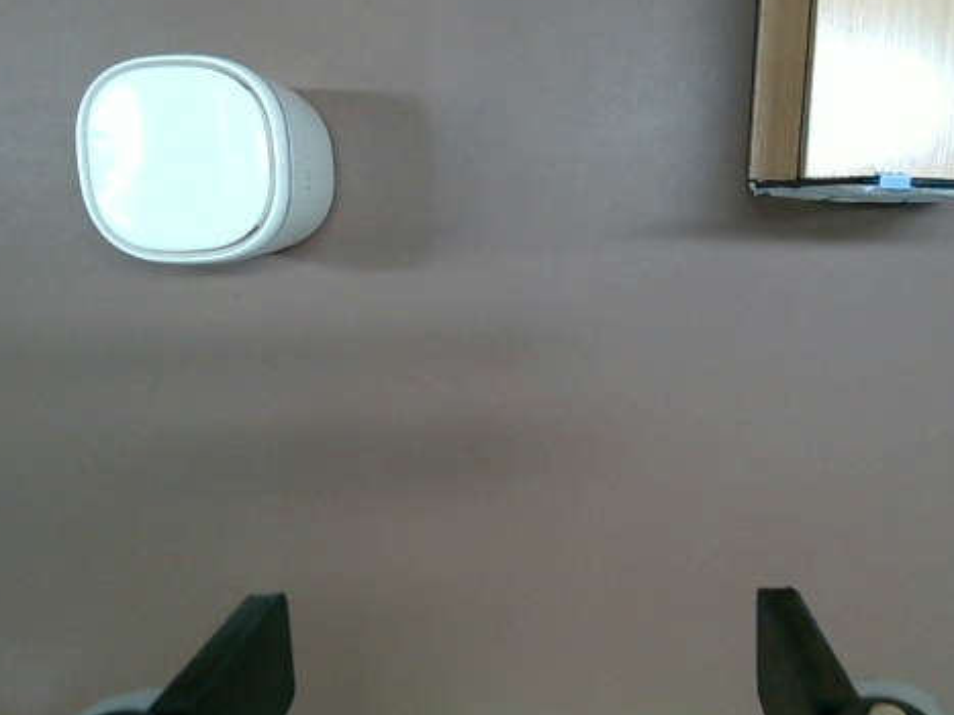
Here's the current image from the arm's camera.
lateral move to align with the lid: 24.7 cm left
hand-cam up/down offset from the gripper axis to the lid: 11.6 cm up
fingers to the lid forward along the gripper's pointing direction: 35.2 cm
